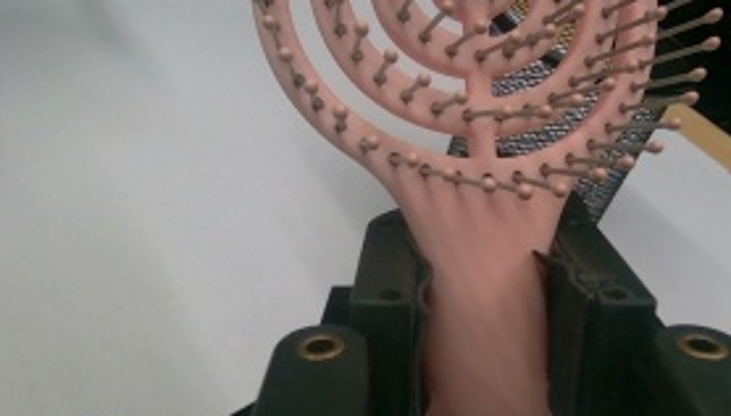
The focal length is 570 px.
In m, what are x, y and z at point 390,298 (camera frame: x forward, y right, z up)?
(0.076, 0.003, -0.012)

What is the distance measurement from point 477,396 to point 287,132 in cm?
23.3

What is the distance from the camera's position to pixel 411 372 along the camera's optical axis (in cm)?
7.5

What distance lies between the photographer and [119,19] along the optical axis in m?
0.350

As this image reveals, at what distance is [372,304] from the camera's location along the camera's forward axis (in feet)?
0.242

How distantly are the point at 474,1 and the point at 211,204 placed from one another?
0.628 feet

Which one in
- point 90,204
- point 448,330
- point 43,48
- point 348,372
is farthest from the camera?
point 43,48

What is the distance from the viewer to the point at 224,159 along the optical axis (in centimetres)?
27.6

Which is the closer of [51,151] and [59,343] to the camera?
[59,343]

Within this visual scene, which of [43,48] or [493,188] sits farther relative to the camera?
[43,48]

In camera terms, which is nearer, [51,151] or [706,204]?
[51,151]

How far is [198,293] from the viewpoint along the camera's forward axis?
216 mm

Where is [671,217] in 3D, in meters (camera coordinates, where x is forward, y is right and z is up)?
(0.312, 0.176, -0.005)

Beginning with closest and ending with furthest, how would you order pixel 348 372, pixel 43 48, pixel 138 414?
pixel 348 372, pixel 138 414, pixel 43 48

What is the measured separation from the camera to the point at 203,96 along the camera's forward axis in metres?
0.311

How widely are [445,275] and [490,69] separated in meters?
0.031

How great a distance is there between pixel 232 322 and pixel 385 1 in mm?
154

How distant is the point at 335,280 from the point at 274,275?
0.078 feet

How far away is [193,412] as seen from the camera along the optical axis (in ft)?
0.597

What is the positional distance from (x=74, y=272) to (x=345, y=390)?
182mm

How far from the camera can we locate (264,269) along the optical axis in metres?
0.230

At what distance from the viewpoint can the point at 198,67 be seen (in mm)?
330

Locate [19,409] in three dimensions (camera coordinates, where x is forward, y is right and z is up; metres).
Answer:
(0.175, -0.099, -0.058)
